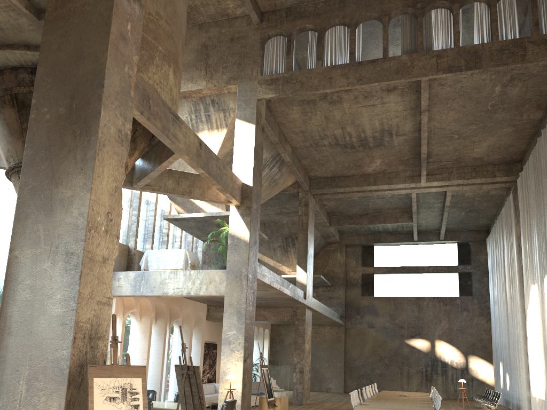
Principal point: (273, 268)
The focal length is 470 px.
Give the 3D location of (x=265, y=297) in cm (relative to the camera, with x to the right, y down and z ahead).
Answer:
(-29, 104, 1670)

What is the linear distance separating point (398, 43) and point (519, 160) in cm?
634

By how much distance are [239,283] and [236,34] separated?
7.39 m

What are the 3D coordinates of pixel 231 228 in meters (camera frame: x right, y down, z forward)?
(-1.13, -1.07, 12.51)

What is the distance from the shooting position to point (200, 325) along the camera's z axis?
757 inches

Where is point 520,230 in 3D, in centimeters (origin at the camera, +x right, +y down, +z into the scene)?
(950, -145, 1805)

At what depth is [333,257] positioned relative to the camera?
93.6 feet

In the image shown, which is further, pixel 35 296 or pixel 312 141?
pixel 312 141

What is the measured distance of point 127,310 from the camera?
14.7 m

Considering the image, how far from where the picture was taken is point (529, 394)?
16969 millimetres

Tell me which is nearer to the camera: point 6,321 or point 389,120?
point 6,321

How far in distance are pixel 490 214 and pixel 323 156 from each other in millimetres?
10931

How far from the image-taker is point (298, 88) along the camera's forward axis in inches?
502

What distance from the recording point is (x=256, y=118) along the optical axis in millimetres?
12988

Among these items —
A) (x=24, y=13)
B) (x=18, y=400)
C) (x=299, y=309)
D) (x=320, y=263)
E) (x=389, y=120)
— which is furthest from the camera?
(x=320, y=263)

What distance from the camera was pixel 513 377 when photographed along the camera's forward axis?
1909cm

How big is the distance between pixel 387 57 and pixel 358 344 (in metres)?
18.3

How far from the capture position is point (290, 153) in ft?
56.2

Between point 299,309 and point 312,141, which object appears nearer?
point 312,141

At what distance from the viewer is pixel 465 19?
53.8ft

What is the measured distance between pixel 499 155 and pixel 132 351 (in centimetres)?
4271

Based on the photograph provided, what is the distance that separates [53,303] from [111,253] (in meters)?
0.90

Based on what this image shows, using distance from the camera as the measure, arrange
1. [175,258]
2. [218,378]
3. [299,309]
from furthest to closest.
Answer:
[218,378] → [299,309] → [175,258]
